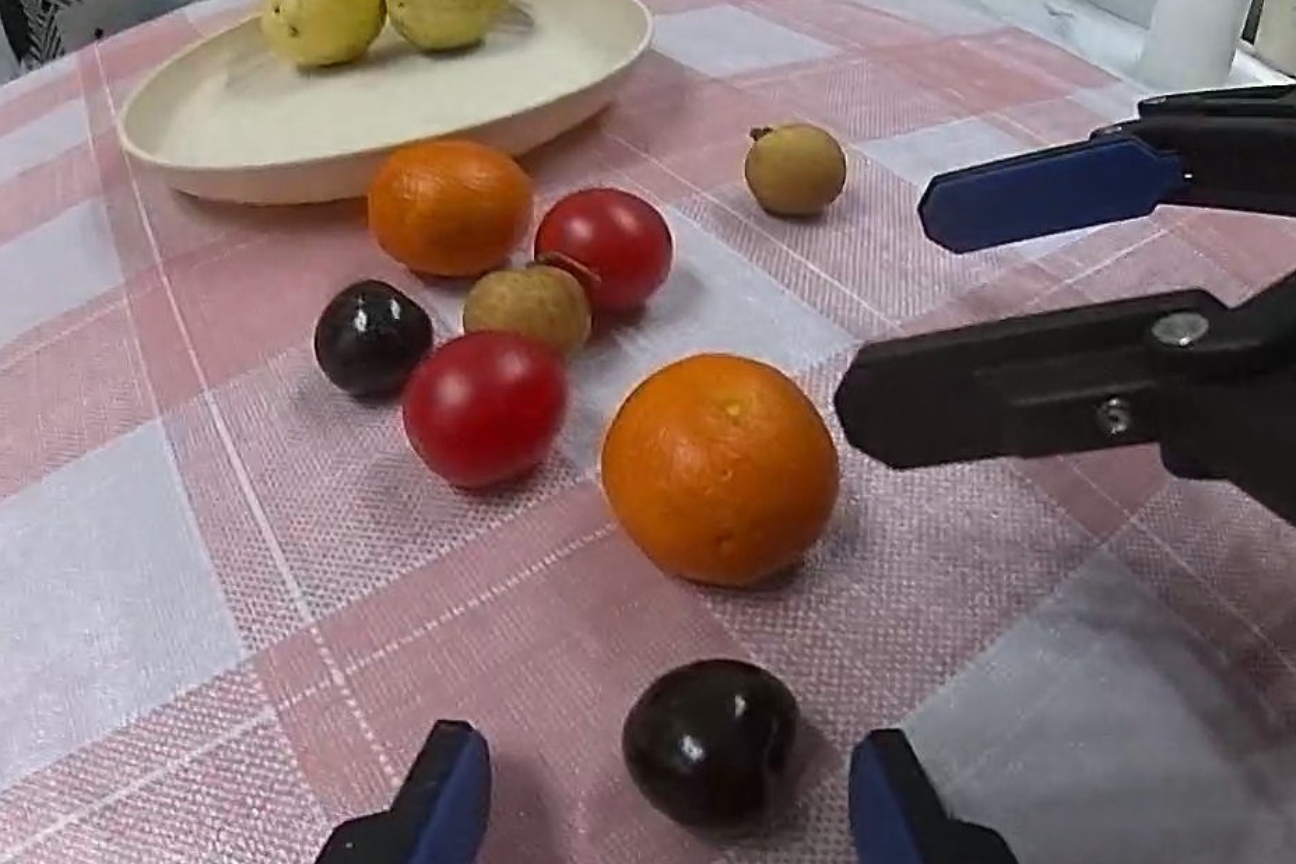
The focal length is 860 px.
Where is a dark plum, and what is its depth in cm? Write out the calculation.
Position in the image: (713, 744)
Edge pixels: (682, 826), (733, 660)
Size in the image = √((733 - 682)² + (826 - 660)²) = 174 px
Real size ≈ 2.4 cm
Depth = focal length × real size / size in the image = 860 × 2.4 / 174 = 11.9 cm
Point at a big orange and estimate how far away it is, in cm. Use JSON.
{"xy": [720, 469], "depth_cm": 13.3}
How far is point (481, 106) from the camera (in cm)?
27.4
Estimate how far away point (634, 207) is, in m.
0.188
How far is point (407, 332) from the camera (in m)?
0.173
